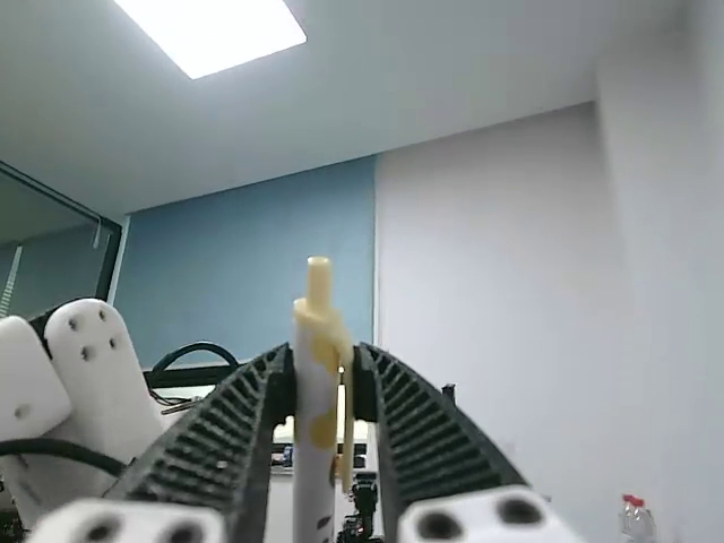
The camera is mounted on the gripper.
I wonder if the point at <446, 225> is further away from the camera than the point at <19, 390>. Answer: Yes
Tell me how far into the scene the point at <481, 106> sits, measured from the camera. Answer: It's 2.14 m away.
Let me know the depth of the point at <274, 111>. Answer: I'd estimate 2.22 m.
